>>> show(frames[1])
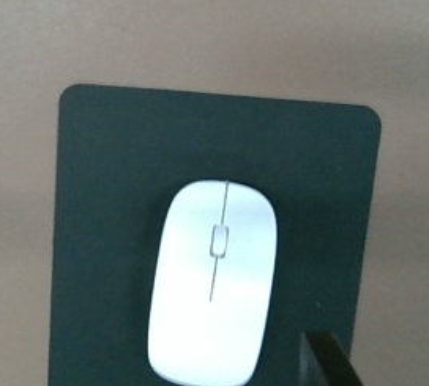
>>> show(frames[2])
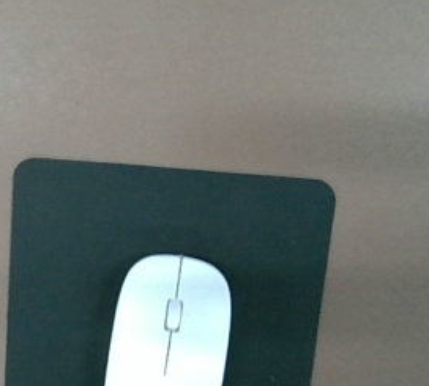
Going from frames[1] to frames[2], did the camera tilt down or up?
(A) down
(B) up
B
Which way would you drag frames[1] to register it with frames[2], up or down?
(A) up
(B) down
B
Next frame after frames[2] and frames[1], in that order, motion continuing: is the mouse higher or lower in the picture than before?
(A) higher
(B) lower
A
